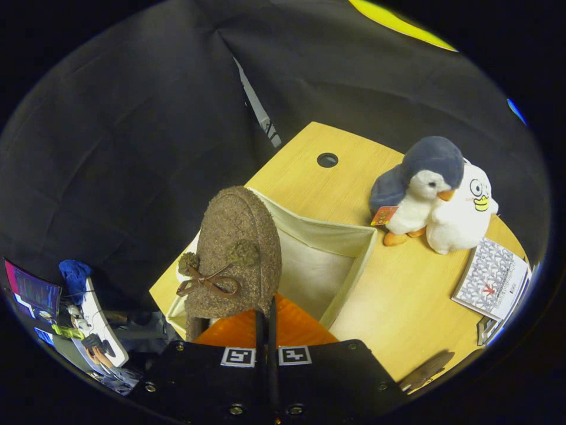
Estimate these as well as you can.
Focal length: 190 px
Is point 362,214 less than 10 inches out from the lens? no
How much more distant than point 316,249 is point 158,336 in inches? around 19.7 inches
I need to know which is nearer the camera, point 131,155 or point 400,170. point 400,170
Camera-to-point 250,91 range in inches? around 28.2 inches
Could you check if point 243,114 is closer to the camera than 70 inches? yes
